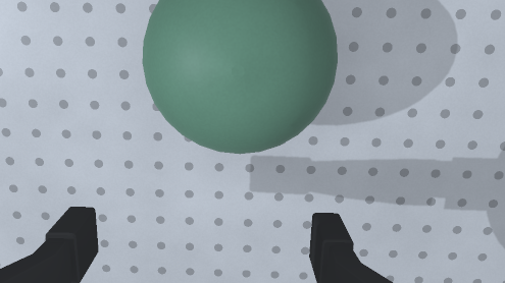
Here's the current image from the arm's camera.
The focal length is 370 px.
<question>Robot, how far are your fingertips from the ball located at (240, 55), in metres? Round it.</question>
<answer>It measures 0.06 metres.</answer>
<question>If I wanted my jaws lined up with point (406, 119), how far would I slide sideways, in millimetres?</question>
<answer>Looks like 84 millimetres right.</answer>
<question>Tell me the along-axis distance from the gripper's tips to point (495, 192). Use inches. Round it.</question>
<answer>It's 2 inches.</answer>
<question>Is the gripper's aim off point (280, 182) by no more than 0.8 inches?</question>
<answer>no</answer>
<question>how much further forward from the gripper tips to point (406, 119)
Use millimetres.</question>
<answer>Roughly 50 millimetres ahead of the tips.</answer>
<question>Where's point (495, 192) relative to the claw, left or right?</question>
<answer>Right, no doubt.</answer>
